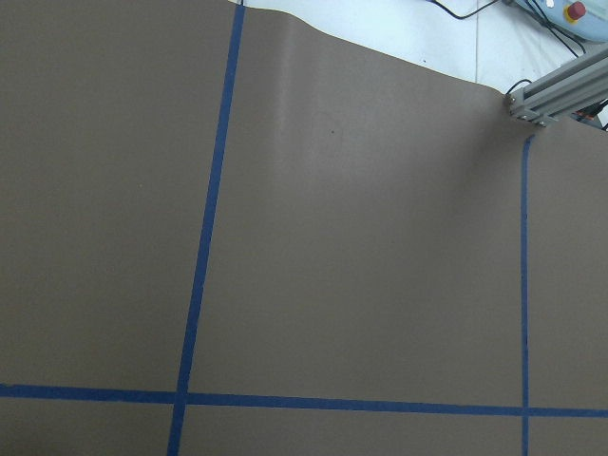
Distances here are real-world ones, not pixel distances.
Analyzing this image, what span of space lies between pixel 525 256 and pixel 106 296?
1.596ft

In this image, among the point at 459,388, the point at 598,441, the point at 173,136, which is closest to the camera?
the point at 173,136

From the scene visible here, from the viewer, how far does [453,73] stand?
705 millimetres

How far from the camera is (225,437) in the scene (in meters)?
0.398

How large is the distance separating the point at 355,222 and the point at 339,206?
0.025 m

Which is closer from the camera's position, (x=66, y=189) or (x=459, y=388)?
(x=66, y=189)

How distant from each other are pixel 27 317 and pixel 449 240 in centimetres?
43.3

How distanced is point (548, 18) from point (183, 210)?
0.733m

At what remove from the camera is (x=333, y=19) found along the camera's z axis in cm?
63.8

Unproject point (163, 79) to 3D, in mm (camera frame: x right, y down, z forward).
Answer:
(-136, -147, 428)

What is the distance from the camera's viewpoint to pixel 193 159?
1.400ft

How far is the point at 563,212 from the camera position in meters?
0.598

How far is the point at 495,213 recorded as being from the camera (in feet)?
1.816

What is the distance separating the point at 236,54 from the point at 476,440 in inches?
19.46

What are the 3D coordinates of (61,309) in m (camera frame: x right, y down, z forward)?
(-0.203, 0.065, 0.367)

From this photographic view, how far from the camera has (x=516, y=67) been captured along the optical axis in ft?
2.483

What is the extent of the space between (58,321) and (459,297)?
0.411 meters

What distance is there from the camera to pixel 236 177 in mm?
440

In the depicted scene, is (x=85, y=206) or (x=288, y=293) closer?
(x=85, y=206)

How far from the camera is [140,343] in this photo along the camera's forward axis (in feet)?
1.263

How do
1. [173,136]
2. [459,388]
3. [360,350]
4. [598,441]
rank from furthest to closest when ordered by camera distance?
[598,441] → [459,388] → [360,350] → [173,136]

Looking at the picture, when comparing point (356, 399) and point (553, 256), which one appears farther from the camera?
point (553, 256)

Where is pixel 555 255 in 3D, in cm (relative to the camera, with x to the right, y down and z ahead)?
(32.9, 3.2, 58.0)
